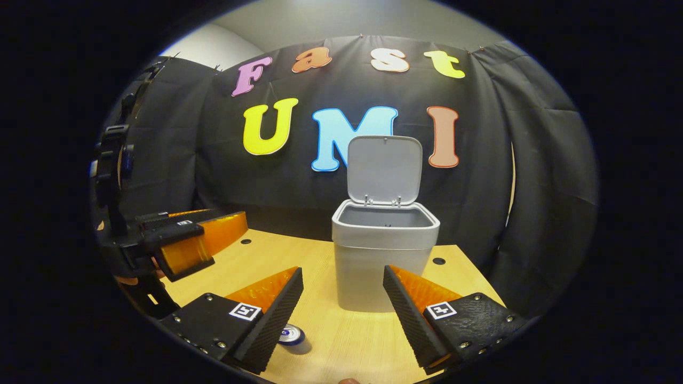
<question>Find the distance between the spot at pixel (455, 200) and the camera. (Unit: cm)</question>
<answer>about 64.5 cm</answer>
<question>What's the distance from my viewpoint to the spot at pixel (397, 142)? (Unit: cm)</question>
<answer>about 38.9 cm</answer>
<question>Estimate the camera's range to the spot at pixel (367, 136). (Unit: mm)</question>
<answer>about 396 mm</answer>
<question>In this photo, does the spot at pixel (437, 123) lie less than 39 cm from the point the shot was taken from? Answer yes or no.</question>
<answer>no</answer>
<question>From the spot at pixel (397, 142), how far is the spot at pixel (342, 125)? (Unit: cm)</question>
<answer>about 32.3 cm</answer>
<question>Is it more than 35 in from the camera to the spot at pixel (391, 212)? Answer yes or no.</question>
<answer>no</answer>
